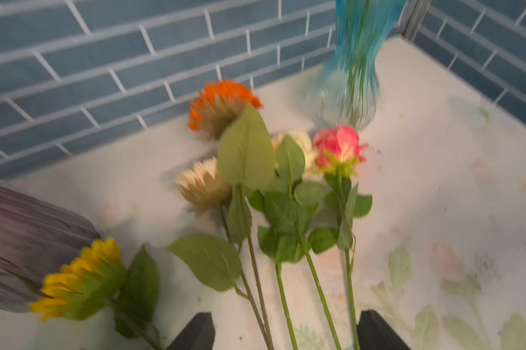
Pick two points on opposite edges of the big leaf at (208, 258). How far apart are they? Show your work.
Physical size: about 5.2 cm
Endpoints: (193, 274), (226, 241)
Size in the image = sqrt((226 - 193)^2 + (274 - 241)^2) = 47 px
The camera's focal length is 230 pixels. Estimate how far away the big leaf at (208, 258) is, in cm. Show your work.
Depth = focal length * physical size / size in the image = 230 * 5.2 / 47 = 25.4 cm
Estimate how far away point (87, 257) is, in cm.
23.5
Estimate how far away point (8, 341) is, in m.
0.244
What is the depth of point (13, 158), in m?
0.329
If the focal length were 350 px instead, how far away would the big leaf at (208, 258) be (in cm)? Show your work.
Depth = focal length * physical size / size in the image = 350 * 5.2 / 47 = 38.7 cm
